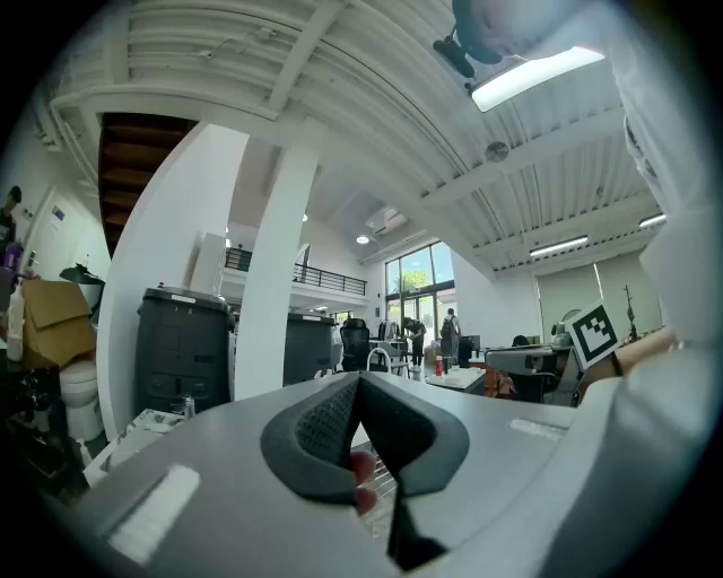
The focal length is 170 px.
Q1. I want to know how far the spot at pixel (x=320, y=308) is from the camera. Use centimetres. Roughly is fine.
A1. The spot at pixel (x=320, y=308) sits about 747 cm away.

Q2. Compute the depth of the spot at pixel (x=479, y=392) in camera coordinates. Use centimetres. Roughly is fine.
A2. Maybe 146 cm.

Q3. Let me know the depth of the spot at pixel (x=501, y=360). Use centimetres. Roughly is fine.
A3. It's about 20 cm away.

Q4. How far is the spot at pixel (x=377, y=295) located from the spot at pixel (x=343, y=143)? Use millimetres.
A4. Approximately 6611 mm.

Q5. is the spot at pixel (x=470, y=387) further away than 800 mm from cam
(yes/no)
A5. yes

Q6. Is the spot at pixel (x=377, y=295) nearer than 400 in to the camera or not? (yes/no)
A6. yes

